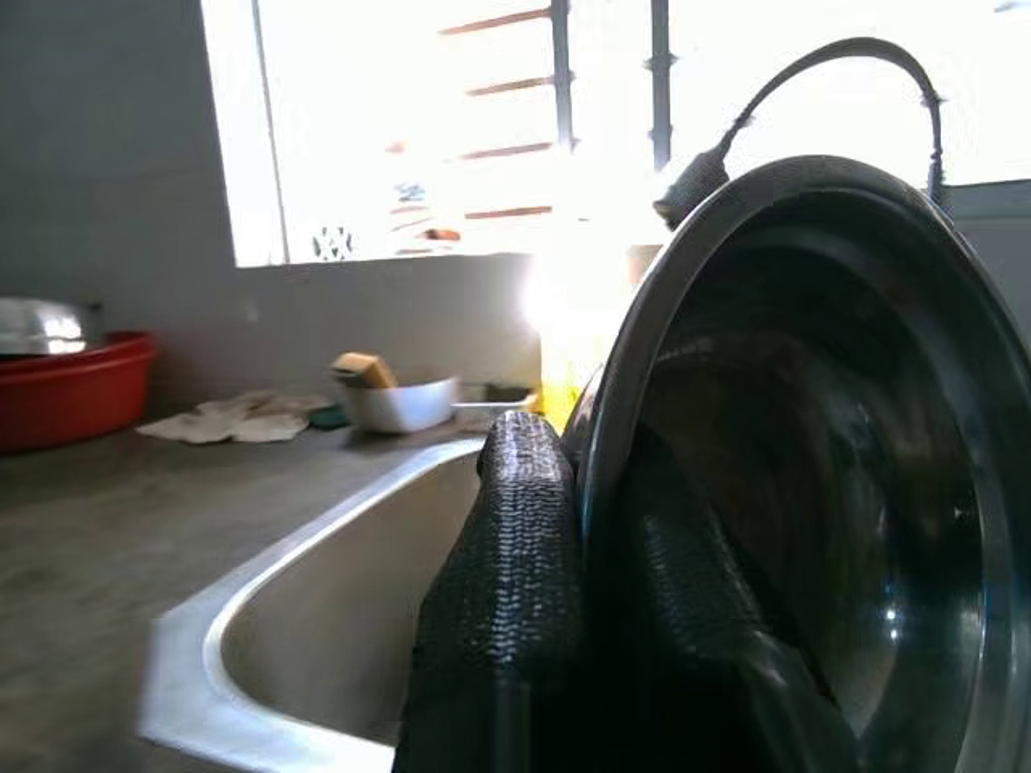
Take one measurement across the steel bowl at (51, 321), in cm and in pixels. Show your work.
Physical span ≈ 6.6 cm
Edges: (51, 301), (51, 353)
Apparent span = 353 - 301 = 52 px
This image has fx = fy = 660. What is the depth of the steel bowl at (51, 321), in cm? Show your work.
Distance = focal length * physical span / apparent span = 660 * 6.6 / 52 = 83.8 cm
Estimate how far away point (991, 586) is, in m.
0.152
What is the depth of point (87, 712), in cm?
28.6
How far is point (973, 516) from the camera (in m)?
0.157
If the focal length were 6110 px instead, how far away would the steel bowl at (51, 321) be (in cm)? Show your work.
Distance = focal length * physical span / apparent span = 6110 * 6.6 / 52 = 775.5 cm
